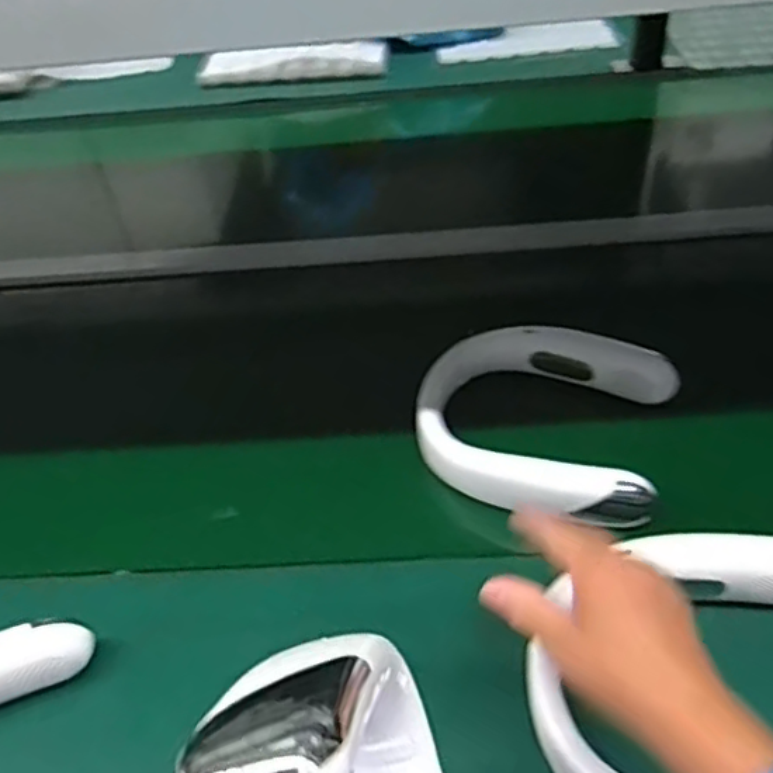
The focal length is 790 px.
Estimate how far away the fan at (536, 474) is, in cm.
70.4
